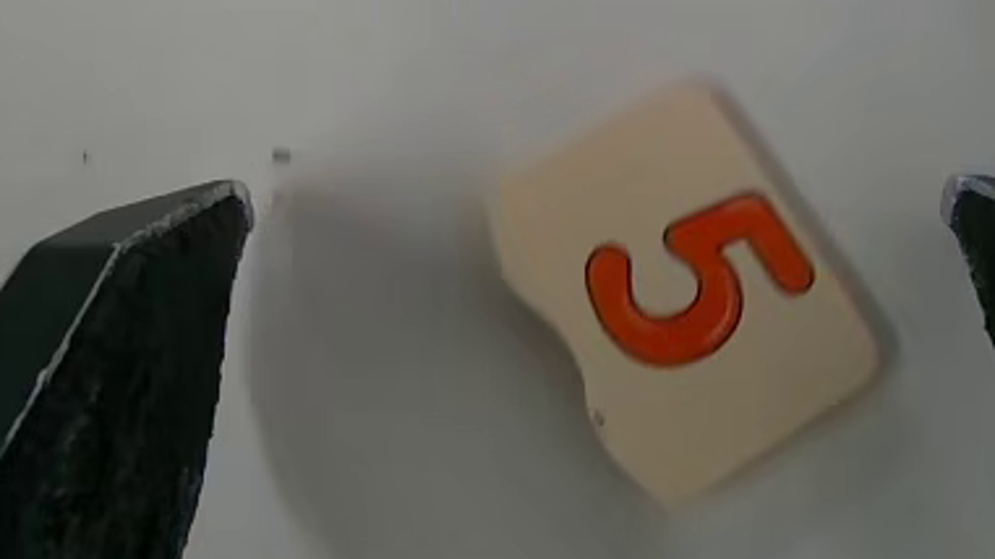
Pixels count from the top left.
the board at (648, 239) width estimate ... 2.7 cm
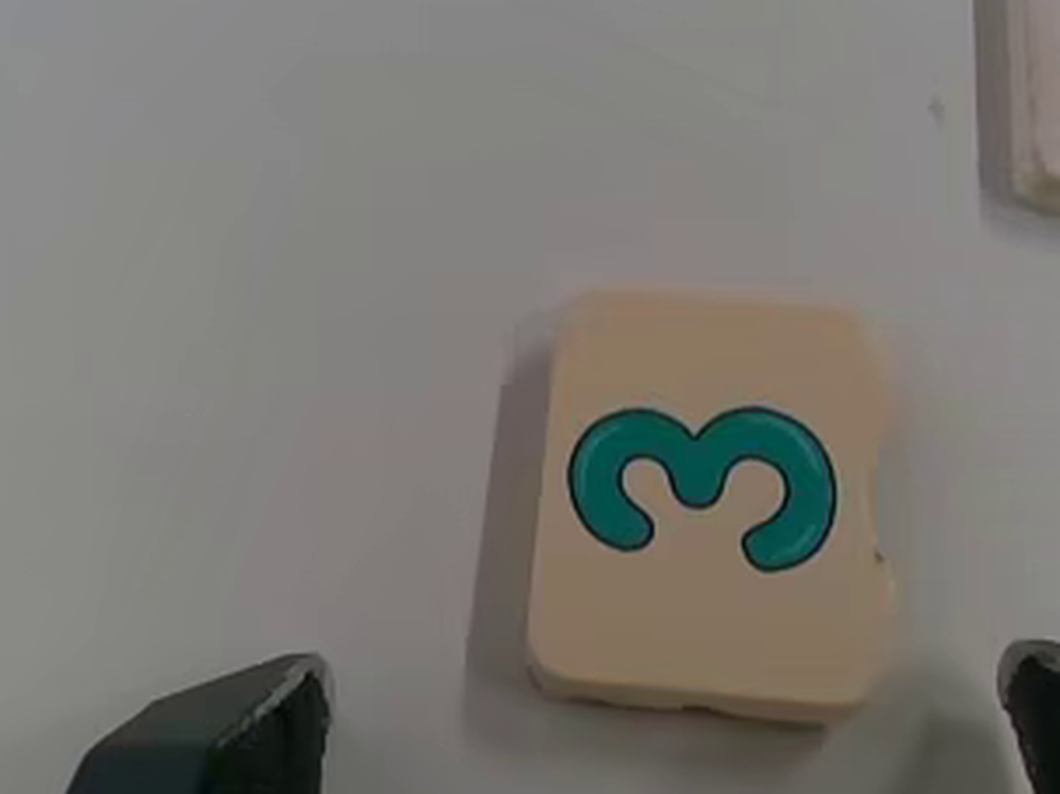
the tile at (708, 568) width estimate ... 2.6 cm
